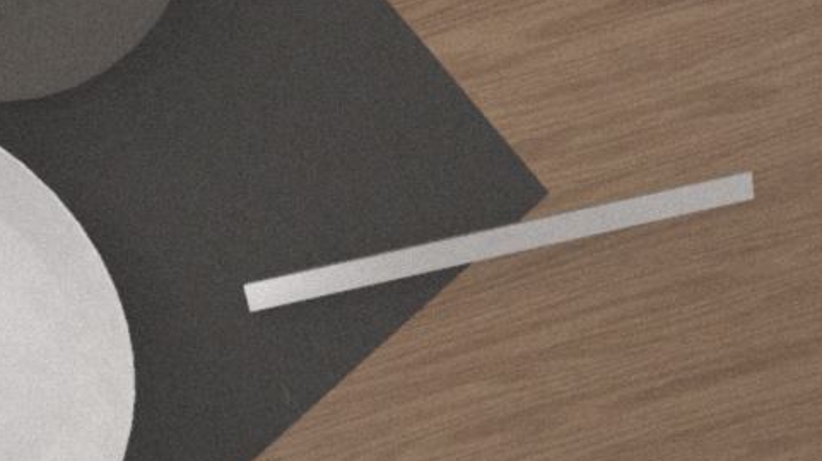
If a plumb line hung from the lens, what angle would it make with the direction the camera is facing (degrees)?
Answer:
12
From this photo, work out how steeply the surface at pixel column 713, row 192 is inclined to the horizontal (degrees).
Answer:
1
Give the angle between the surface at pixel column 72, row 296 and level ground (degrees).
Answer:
29
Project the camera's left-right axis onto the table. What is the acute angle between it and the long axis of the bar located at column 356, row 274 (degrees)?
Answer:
11
